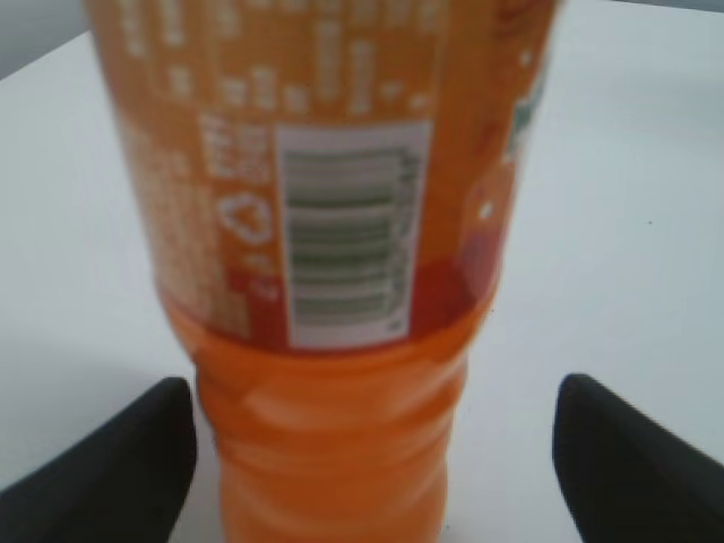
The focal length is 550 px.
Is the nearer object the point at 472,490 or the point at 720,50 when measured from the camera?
the point at 472,490

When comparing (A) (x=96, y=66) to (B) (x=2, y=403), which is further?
(A) (x=96, y=66)

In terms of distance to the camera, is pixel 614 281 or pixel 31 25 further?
pixel 31 25

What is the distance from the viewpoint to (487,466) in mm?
169

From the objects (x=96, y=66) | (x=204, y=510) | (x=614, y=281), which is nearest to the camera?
(x=204, y=510)

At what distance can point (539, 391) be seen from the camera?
19.0cm

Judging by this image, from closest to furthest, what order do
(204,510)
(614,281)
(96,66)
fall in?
1. (204,510)
2. (614,281)
3. (96,66)

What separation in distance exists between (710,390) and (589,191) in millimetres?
120

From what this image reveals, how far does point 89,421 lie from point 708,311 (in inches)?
8.99

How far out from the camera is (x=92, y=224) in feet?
0.825

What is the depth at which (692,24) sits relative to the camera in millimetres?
471

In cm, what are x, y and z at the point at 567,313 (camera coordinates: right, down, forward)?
(8.0, 2.4, 21.8)

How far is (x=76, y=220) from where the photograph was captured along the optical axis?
253 millimetres

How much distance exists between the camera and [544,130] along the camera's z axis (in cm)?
32.9

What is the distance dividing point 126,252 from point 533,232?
0.592 ft

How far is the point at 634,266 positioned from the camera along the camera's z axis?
0.790 feet

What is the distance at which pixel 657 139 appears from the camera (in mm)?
323

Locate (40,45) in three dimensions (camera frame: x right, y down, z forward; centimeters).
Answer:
(-25.6, -16.5, 44.6)

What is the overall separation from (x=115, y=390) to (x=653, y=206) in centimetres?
25.1

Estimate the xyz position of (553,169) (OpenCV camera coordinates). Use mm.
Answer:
(102, -45, 298)

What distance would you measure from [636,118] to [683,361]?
0.193 metres

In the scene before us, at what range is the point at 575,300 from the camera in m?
0.224

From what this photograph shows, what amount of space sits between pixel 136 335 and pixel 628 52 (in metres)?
0.399
